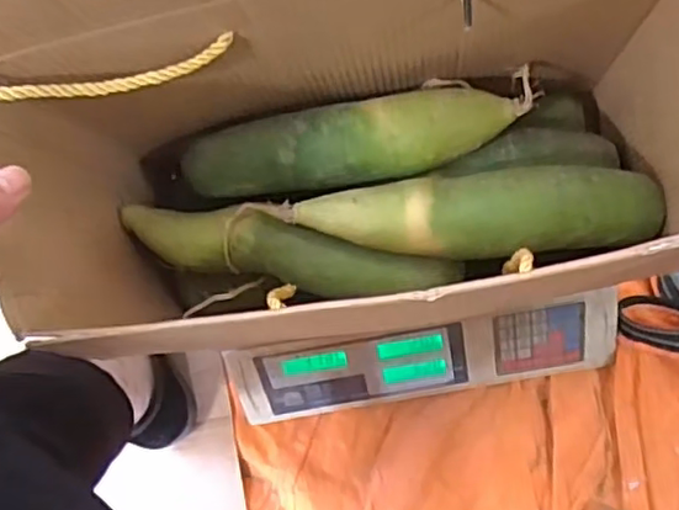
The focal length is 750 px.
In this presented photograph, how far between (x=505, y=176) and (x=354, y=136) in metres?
0.096

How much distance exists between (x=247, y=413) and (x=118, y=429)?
0.166 meters

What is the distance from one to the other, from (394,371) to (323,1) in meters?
0.367

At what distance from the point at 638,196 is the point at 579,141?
5.9cm

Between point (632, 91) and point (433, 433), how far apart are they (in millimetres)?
340

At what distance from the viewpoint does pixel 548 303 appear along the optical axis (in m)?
0.604

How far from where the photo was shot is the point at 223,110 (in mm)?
500

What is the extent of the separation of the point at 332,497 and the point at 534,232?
0.347 meters

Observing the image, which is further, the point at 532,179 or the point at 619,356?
the point at 619,356

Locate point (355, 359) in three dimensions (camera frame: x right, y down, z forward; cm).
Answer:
(1.4, 9.0, 64.4)

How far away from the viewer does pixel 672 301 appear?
2.152ft

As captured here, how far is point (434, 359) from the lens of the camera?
2.121ft

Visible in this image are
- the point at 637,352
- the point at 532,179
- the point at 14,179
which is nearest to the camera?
the point at 14,179

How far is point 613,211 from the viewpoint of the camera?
0.456 m

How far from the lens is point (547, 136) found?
1.629 feet

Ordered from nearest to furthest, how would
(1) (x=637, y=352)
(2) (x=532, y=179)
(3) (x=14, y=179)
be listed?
(3) (x=14, y=179) < (2) (x=532, y=179) < (1) (x=637, y=352)

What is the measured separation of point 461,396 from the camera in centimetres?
67.8

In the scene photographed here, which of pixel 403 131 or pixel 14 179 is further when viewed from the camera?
pixel 403 131

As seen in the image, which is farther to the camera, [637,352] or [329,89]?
[637,352]

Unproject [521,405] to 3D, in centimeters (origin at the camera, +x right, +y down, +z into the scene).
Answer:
(16.6, 13.7, 66.8)

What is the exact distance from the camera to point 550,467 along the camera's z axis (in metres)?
0.661

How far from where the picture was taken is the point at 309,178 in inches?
18.71

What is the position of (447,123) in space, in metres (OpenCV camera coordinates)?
(0.067, -0.081, 0.458)
